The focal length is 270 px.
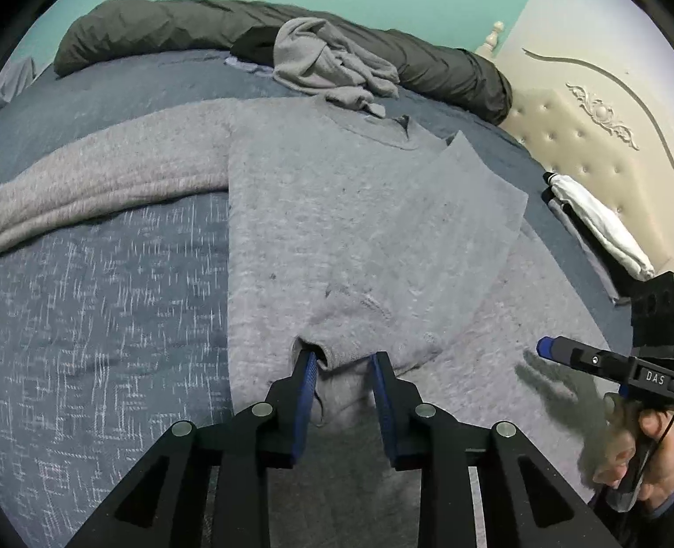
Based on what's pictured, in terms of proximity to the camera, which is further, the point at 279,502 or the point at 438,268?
the point at 438,268

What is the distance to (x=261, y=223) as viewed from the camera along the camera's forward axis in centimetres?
17.6

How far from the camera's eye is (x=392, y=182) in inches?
11.18

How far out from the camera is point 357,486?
107 mm

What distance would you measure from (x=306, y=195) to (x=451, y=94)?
0.97m

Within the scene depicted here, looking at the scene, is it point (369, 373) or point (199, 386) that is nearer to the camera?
point (199, 386)

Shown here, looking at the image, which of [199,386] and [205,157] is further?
[205,157]

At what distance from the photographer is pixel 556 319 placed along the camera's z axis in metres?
0.25

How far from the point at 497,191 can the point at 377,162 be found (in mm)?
213

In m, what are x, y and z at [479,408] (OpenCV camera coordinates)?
(0.099, 0.093, 0.154)

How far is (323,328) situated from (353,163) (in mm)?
202

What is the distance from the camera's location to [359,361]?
0.14m

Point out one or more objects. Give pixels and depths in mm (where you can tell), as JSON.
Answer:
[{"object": "grey sweater", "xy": [324, 231], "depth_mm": 196}, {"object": "collar", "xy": [394, 130], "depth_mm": 413}, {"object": "crumpled grey garment", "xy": [333, 69], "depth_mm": 451}, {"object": "dark rolled quilt", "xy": [174, 25]}, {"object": "bed", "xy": [99, 315]}]

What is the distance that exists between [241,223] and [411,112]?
0.62 meters

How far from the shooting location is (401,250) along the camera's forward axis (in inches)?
8.19

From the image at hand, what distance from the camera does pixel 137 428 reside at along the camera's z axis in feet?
0.31

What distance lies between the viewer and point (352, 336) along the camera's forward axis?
14.4cm

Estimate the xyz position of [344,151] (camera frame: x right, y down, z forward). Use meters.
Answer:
(0.009, -0.140, 0.291)
